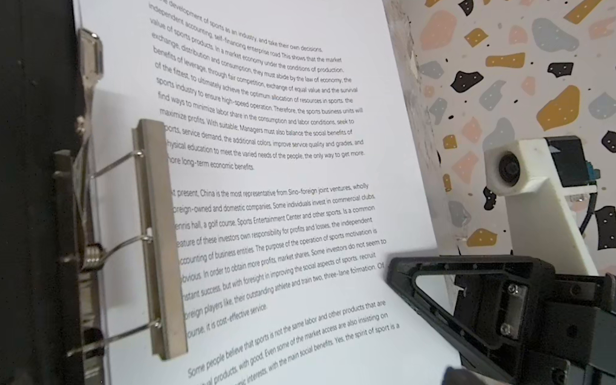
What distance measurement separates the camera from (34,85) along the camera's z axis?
0.112 m

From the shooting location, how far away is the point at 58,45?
12.1 cm

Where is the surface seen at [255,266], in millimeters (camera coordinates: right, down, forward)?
(-27, 33, 195)

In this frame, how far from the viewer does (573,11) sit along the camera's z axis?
621 mm

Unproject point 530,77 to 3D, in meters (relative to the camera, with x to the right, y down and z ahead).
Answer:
(0.314, -0.157, 0.643)

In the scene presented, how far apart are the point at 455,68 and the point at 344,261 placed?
510 mm

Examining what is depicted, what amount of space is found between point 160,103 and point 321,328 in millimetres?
148

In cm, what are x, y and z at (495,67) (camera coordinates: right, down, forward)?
(27.6, -17.8, 66.2)

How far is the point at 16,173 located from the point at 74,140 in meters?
0.022

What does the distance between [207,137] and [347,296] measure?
0.466 feet

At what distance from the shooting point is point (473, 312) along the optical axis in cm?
26.5

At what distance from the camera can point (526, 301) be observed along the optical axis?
0.812ft

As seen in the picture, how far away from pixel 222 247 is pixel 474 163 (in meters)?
0.574

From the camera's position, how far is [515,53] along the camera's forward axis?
65.0 cm

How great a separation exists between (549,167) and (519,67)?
444mm

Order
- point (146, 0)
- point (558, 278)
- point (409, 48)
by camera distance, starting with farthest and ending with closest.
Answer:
1. point (409, 48)
2. point (558, 278)
3. point (146, 0)

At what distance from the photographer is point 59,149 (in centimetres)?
11.6

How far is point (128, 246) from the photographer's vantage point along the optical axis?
132mm

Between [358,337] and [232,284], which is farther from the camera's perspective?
[358,337]

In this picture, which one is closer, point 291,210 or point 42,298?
point 42,298

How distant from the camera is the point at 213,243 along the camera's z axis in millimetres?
171

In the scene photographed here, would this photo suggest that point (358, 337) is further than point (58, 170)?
Yes

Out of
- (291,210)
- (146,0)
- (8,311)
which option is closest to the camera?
(8,311)
